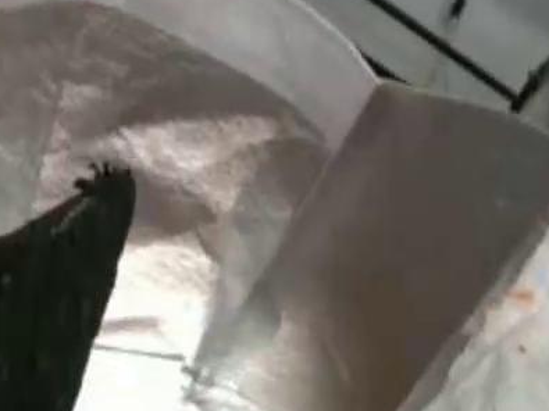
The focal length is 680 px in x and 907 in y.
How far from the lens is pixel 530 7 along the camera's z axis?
289.5 cm

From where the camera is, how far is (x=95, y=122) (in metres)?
0.258

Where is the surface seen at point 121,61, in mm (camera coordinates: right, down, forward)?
(-53, -39, 248)

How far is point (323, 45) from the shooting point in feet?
0.837

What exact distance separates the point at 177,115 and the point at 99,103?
0.029 metres

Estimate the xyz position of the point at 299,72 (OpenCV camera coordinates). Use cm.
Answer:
(1.0, -3.9, 26.1)

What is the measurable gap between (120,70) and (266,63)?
0.172 feet

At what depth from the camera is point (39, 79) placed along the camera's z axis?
0.236 m

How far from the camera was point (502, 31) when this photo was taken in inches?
116.47

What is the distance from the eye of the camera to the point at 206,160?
11.16 inches

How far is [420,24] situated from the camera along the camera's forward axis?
9.847ft

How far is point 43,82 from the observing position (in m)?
0.238

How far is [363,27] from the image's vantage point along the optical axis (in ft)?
9.917

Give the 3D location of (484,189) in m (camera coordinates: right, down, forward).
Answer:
(0.088, -0.005, 0.273)
